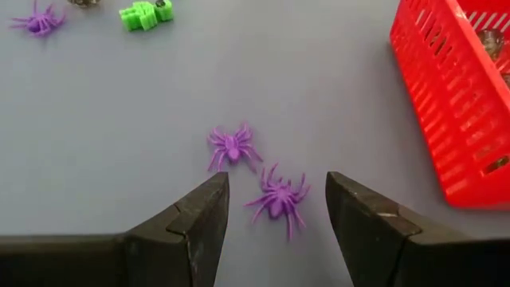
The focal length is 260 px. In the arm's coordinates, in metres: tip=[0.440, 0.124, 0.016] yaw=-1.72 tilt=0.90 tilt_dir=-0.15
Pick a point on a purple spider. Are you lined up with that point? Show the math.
Purple spider: pixel (280, 199)
Going straight down, the gripper lands at: (275, 199)
Offset right in the image ≈ 0.003 m
Offset up in the image ≈ -0.001 m
Image right, in the arm's axes = (cos(yaw), sin(yaw)) = (cos(-1.72), sin(-1.72)) = (-0.149, -0.989)
Image up, in the arm's axes = (-sin(yaw), cos(yaw)) = (0.989, -0.149)
Move = offset right × image right + offset up × image up = 0.003 × (-0.149, -0.989) + (-0.001) × (0.989, -0.149) = (-0.001, -0.003) m
Goal = tip + move = (0.440, 0.124) + (-0.001, -0.003) = (0.439, 0.121) m
Distance to move = √((-0.001)² + (-0.003)²) = 0.003 m
Lined up (within 0.02 m)? 0.003 < 0.02, so yes
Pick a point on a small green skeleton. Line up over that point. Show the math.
Small green skeleton: pixel (142, 16)
Going straight down, the gripper lands at: (275, 199)
Offset right in the image ≈ -0.085 m
Offset up in the image ≈ 0.119 m
Image right, in the arm's axes = (cos(yaw), sin(yaw)) = (cos(-1.72), sin(-1.72)) = (-0.149, -0.989)
Image up, in the arm's axes = (-sin(yaw), cos(yaw)) = (0.989, -0.149)
Move = offset right × image right + offset up × image up = -0.085 × (-0.149, -0.989) + 0.119 × (0.989, -0.149) = (0.130, 0.066) m
Goal = tip + move = (0.440, 0.124) + (0.130, 0.066) = (0.570, 0.190) m
Distance to move = √(0.130² + 0.066²) = 0.146 m
Lined up already (within 0.02 m)? 0.146 ≥ 0.02, so no
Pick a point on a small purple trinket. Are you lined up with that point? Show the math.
Small purple trinket: pixel (41, 23)
Going straight down, the gripper lands at: (275, 199)
Offset right in the image ≈ -0.153 m
Offset up in the image ≈ 0.116 m
Image right, in the arm's axes = (cos(yaw), sin(yaw)) = (cos(-1.72), sin(-1.72)) = (-0.149, -0.989)
Image up, in the arm's axes = (-sin(yaw), cos(yaw)) = (0.989, -0.149)
Move = offset right × image right + offset up × image up = -0.153 × (-0.149, -0.989) + 0.116 × (0.989, -0.149) = (0.138, 0.134) m
Goal = tip + move = (0.440, 0.124) + (0.138, 0.134) = (0.578, 0.258) m
Distance to move = √(0.138² + 0.134²) = 0.192 m
Lined up (within 0.02 m)? 0.192 ≥ 0.02, so no
